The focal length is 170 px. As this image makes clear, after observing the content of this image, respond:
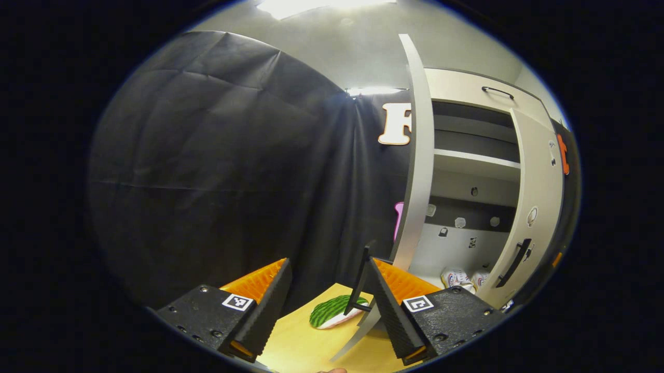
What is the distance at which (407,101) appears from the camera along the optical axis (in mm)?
756

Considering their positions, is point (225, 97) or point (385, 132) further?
point (385, 132)

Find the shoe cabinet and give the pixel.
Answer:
(467, 94)

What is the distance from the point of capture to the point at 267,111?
494mm

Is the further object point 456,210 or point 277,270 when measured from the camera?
point 456,210

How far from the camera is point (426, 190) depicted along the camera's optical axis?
0.115 m

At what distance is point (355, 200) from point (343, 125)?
0.499m

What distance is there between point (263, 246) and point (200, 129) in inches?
19.41

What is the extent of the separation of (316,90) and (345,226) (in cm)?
87.6

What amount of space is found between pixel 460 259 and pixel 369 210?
566 millimetres

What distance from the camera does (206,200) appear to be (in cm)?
36.1

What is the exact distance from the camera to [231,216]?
17.02 inches

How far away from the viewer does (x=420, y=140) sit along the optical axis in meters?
0.117

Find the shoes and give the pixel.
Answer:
(462, 277)

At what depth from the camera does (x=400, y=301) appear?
65mm

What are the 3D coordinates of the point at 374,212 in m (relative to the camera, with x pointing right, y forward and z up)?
(0.233, 0.877, -0.144)

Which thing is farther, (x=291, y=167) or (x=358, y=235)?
(x=358, y=235)

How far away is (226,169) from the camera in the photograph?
41.0 cm

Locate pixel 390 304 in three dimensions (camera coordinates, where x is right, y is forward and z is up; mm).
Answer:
(31, 63, -69)
